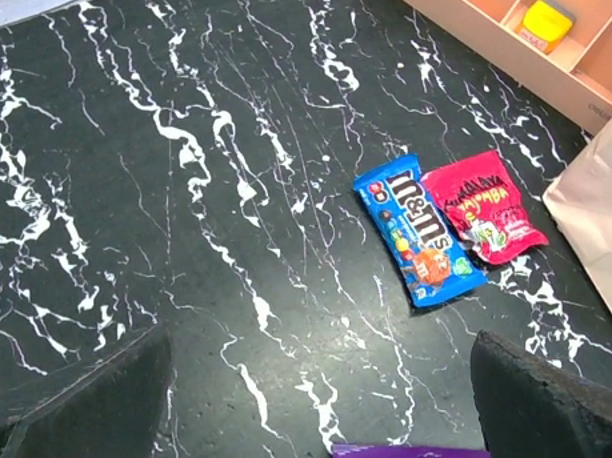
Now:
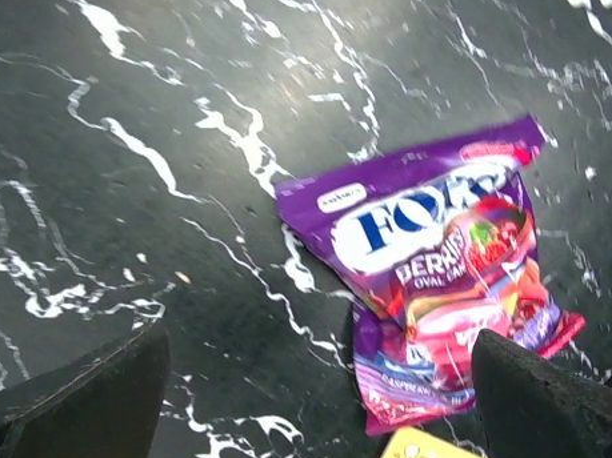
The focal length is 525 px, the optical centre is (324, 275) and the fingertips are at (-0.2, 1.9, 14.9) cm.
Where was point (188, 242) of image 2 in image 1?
out of view
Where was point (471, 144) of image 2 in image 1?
out of view
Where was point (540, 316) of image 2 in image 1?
out of view
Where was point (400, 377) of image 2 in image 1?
out of view
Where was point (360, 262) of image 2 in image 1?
out of view
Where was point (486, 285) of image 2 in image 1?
out of view
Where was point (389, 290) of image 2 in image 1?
out of view
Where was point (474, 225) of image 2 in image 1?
out of view
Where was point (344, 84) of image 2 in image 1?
[397, 391]
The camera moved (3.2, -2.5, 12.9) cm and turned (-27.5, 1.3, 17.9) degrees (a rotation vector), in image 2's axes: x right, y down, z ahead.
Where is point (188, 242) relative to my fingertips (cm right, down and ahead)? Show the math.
Same point in image 1: out of view, so can't triangulate
Depth by eye ≈ 28.2 cm
Right of the camera = (x − centre x) × depth / focal length = (188 − 324) × 28.2 / 525 = -7.3 cm
Down from the camera = (y − centre y) × depth / focal length = (242 − 275) × 28.2 / 525 = -1.8 cm
From the fingertips = (right, down, depth) − fingertips = (-7.3, -1.8, 28.2) − (-0.2, 1.9, 14.9) = (-7.1, -3.7, 13.3) cm
Between the fingers? no
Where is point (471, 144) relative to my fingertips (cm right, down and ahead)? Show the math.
Same point in image 1: out of view, so can't triangulate
Depth by eye ≈ 25.7 cm
Right of the camera = (x − centre x) × depth / focal length = (471 − 324) × 25.7 / 525 = 7.2 cm
Down from the camera = (y − centre y) × depth / focal length = (144 − 275) × 25.7 / 525 = -6.4 cm
From the fingertips = (right, down, depth) − fingertips = (7.2, -6.4, 25.7) − (-0.2, 1.9, 14.9) = (7.4, -8.3, 10.8) cm
Between the fingers? no
